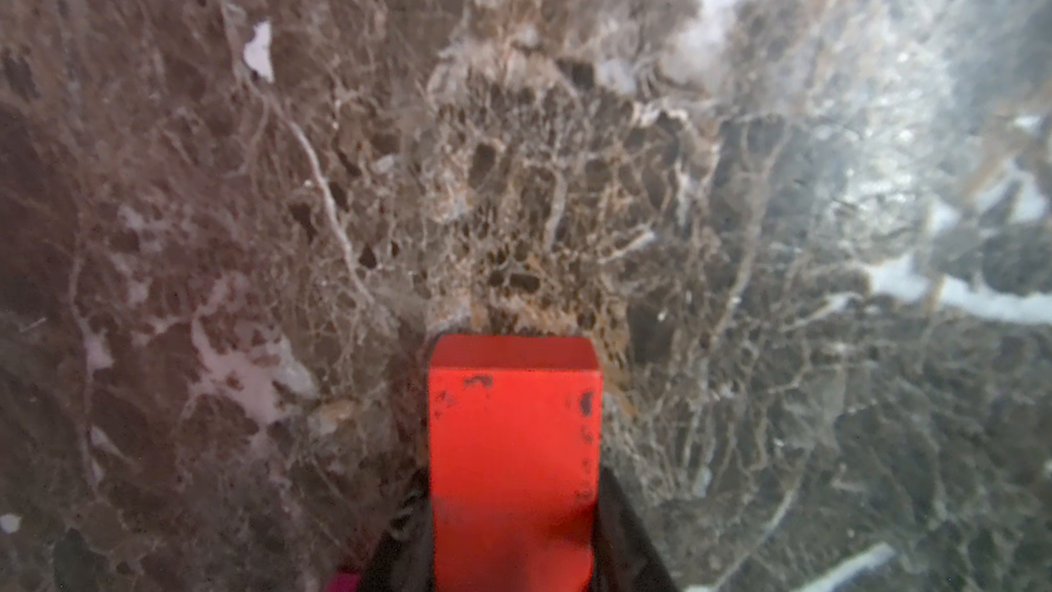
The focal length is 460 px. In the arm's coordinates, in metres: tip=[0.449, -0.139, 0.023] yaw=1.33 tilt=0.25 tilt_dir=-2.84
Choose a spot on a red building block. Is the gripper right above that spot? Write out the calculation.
Red building block: at (512, 460)
Where the gripper would land: (515, 491)
Offset right in the picture ≈ 0.001 m
Offset up in the picture ≈ 0.018 m
Picture right, in the arm's axes = (cos(yaw), sin(yaw)) = (cos(1.33), sin(1.33)) = (0.238, 0.971)
Picture up, in the arm's axes = (-sin(yaw), cos(yaw)) = (-0.971, 0.238)
Move = offset right * picture right + offset up * picture up = 0.001 * (0.238, 0.971) + 0.018 * (-0.971, 0.238) = (-0.017, 0.005) m
New position = tip + move = (0.449, -0.139) + (-0.017, 0.005) = (0.432, -0.134) m
Length of the move = sqrt((-0.017)^2 + 0.005^2) = 0.018 m
Lined up (within 0.02 m)? 0.018 < 0.02, so yes
